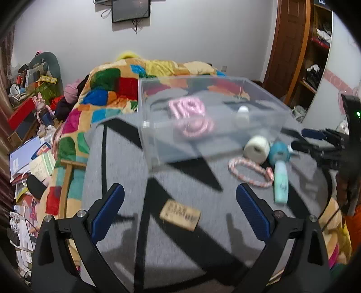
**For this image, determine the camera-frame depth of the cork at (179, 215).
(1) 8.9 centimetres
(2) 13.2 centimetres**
2

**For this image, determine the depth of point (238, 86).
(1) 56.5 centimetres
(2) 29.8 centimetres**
2

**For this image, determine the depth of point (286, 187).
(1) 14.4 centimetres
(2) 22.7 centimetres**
1

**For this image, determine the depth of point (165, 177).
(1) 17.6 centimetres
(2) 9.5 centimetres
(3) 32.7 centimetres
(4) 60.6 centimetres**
1

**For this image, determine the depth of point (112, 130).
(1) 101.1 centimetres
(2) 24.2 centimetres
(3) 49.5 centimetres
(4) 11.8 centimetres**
2

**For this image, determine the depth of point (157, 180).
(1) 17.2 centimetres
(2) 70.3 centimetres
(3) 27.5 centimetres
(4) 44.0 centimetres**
1

